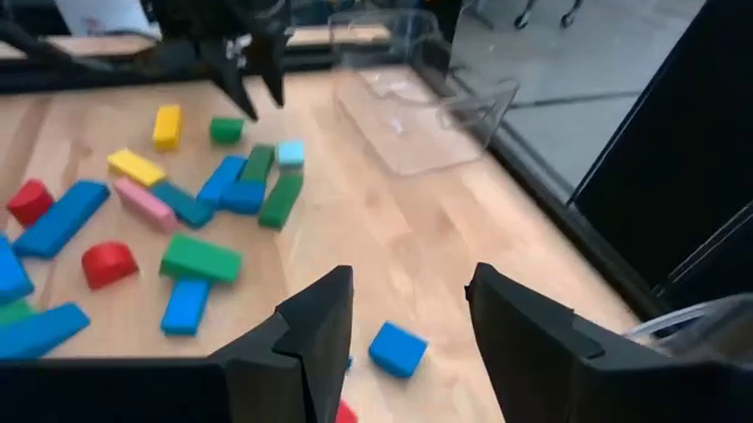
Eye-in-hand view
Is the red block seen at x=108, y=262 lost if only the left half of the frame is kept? No
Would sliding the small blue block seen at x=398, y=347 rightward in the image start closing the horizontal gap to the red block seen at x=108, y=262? No
